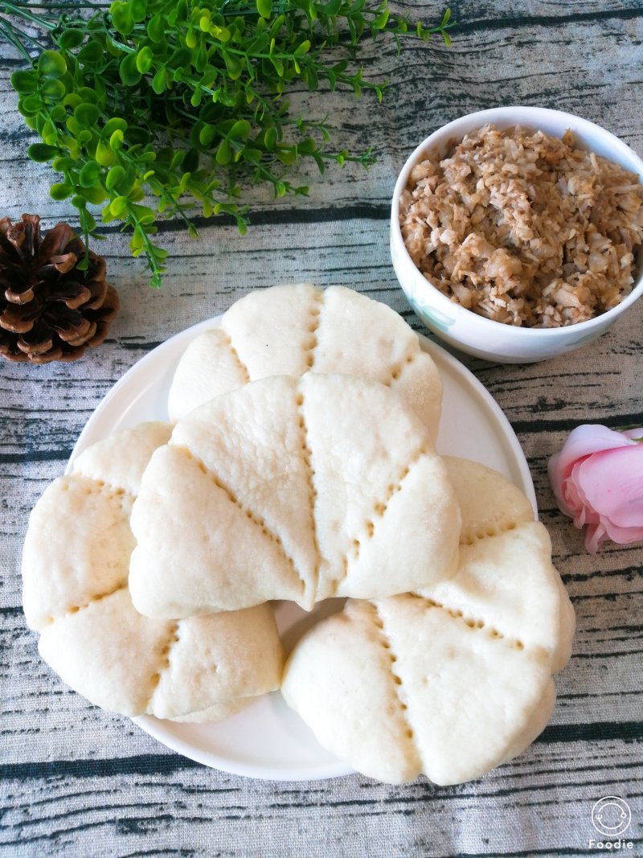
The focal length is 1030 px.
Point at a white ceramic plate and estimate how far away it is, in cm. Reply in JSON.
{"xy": [271, 715], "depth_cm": 43.4}
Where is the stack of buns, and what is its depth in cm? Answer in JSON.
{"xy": [305, 533], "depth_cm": 40.1}
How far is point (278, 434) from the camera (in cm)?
40.5
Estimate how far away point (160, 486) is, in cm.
39.5
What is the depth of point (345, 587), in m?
0.40
